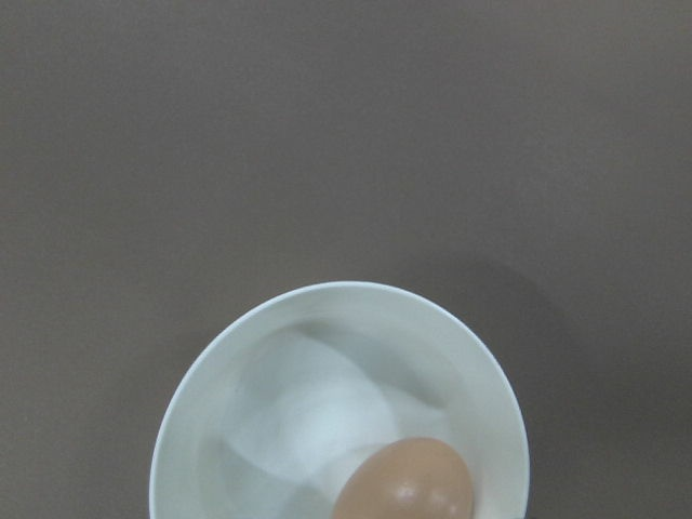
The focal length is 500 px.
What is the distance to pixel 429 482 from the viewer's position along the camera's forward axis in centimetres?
16.8

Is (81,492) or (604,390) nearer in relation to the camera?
(81,492)

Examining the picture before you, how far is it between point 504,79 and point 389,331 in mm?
128

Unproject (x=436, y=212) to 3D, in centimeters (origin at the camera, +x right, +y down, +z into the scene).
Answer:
(3.9, -2.2, 21.6)

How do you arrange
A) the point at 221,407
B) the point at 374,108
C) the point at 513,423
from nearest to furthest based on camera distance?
1. the point at 513,423
2. the point at 221,407
3. the point at 374,108

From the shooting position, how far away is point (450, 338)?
17.2 cm

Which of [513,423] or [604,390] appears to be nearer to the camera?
[513,423]

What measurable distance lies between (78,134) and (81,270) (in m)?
0.053

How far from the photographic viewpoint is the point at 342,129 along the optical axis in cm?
21.3

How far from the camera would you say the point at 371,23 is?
0.221 meters

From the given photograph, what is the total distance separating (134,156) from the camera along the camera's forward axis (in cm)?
19.8

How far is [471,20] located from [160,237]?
0.551 ft

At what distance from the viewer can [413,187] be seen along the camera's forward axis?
21.6cm

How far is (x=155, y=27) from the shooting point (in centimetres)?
20.5

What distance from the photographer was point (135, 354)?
0.624ft

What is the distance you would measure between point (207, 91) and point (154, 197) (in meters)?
0.049

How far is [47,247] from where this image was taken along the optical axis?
189mm

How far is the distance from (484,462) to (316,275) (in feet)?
0.307

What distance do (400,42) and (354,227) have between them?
8.6cm

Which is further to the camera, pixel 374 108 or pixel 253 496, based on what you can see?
pixel 374 108

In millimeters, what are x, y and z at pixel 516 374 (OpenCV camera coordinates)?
(72, 48, 214)

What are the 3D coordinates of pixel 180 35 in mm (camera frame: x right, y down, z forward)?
(-68, -93, 206)

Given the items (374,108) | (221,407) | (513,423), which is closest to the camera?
(513,423)
